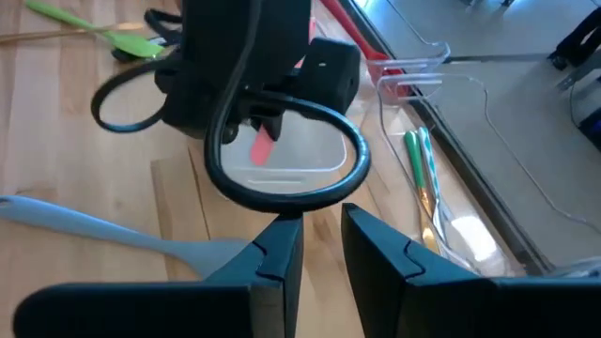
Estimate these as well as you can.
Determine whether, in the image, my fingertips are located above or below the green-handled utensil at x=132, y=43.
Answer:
below
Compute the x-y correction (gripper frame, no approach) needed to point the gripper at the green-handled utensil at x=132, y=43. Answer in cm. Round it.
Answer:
left 24 cm, up 7 cm
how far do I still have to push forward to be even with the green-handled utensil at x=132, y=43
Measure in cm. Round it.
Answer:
35 cm
